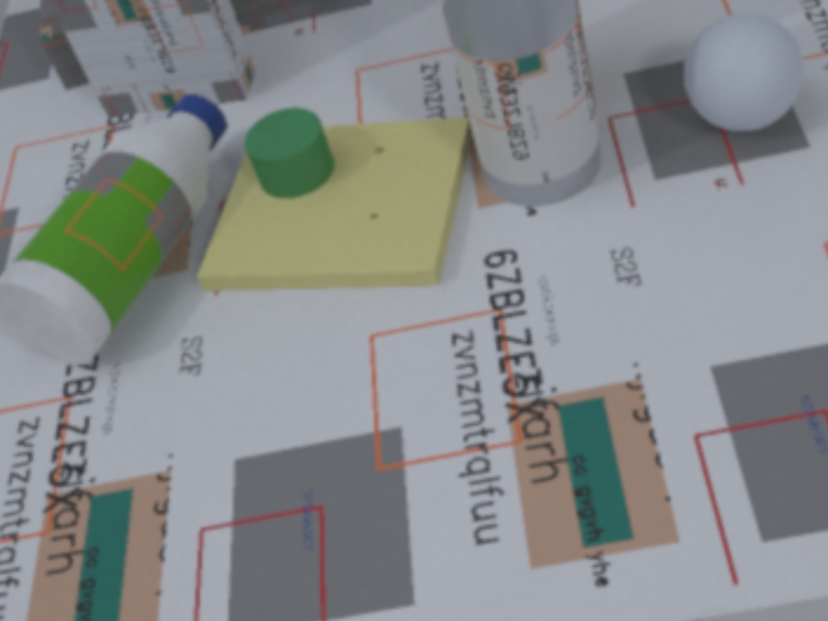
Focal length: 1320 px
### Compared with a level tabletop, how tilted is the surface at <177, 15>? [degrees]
90°

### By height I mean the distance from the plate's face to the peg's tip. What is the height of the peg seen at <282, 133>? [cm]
3 centimetres

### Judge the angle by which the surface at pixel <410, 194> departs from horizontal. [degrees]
0°

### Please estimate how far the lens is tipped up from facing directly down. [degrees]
45°

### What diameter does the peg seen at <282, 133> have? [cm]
4 centimetres

